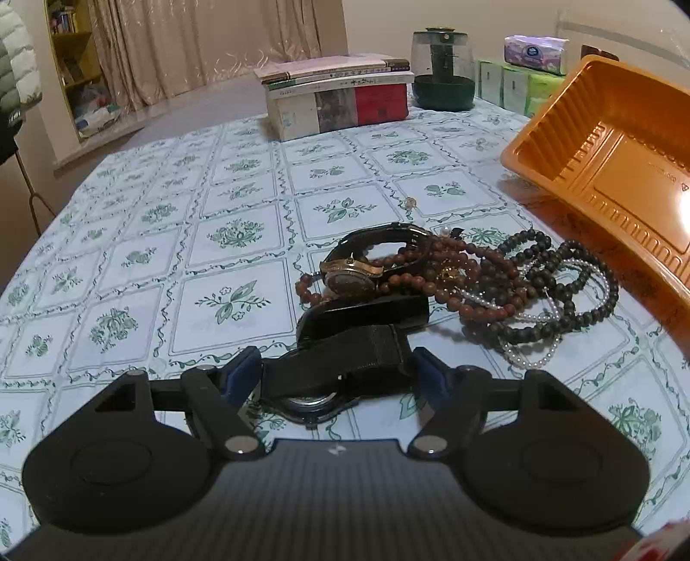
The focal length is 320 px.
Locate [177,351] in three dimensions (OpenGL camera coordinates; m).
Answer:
(-0.097, -0.047, -0.175)

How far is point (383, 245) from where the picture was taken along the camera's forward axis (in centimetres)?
23.1

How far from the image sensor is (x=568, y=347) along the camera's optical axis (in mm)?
147

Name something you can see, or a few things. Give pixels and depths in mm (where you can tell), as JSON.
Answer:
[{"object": "gold watch", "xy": [349, 275], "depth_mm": 181}, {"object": "black strap watch", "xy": [345, 357], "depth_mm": 142}, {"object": "tray", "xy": [604, 143]}]

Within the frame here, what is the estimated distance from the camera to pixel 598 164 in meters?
0.25

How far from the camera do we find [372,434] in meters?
0.13

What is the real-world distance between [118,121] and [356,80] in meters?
1.73

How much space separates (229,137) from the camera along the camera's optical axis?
19.79 inches

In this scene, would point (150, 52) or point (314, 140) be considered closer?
point (314, 140)

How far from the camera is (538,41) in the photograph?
1.424 ft

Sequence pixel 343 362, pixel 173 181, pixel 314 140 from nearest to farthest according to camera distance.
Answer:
pixel 343 362
pixel 173 181
pixel 314 140

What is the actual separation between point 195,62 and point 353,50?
1050mm

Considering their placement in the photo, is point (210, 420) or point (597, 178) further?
point (597, 178)

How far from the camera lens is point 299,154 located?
39.0cm

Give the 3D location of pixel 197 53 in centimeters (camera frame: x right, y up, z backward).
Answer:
(-82.7, 130.8, -144.5)

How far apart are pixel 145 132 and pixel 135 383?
2.689 feet

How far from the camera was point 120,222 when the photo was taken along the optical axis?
32.0 cm

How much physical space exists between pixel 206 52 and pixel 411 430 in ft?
6.83
